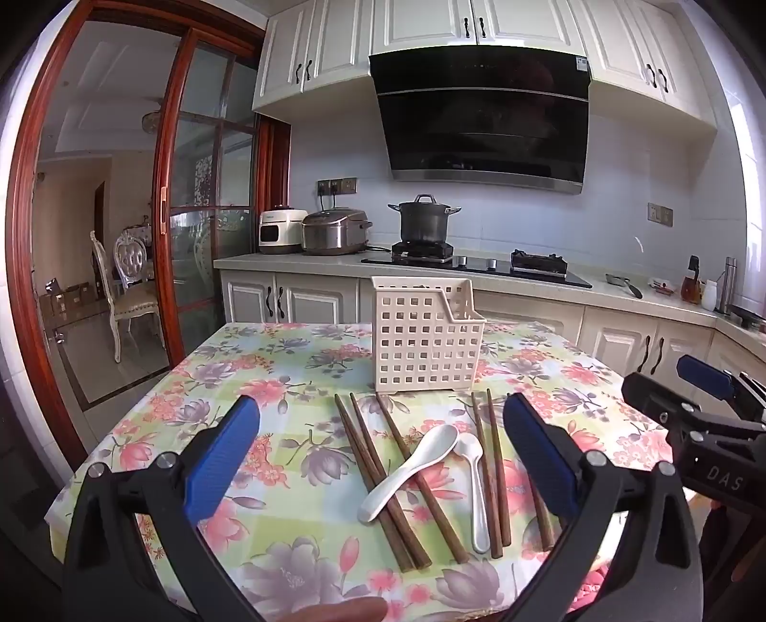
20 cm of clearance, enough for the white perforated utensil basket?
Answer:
Yes.
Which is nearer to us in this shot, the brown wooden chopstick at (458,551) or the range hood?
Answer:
The brown wooden chopstick.
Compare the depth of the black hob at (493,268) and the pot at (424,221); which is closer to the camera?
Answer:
The black hob.
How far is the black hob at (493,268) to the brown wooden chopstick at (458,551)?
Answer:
About 86.8 cm.
